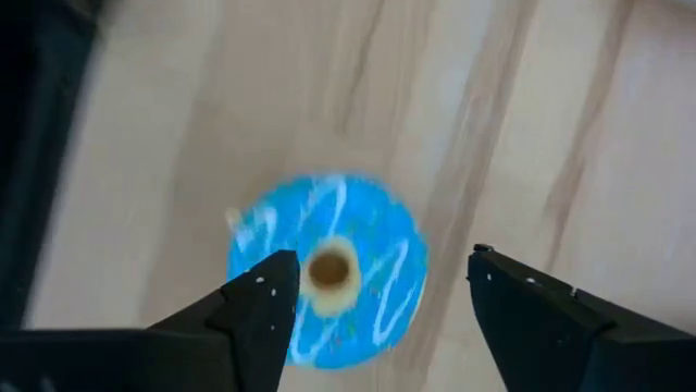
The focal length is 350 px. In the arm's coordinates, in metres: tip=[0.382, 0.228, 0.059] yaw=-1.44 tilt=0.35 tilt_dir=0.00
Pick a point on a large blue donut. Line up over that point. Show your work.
Large blue donut: at (330, 270)
Spot straight below the gripper: (373, 243)
Gap right in the picture ≈ -0.017 m
Gap up in the picture ≈ -0.012 m
Picture right, in the arm's axes = (cos(yaw), sin(yaw)) = (cos(-1.44), sin(-1.44)) = (0.130, -0.991)
Picture up, in the arm's axes = (-sin(yaw), cos(yaw)) = (0.991, 0.130)
Move = gap right * picture right + gap up * picture up = -0.017 * (0.130, -0.991) + (-0.012) * (0.991, 0.130) = (-0.014, 0.015) m
New position = tip + move = (0.382, 0.228) + (-0.014, 0.015) = (0.368, 0.243) m
Distance to move = sqrt((-0.014)^2 + 0.015^2) = 0.021 m
Already lined up (within 0.02 m)? 0.021 >= 0.02, so no
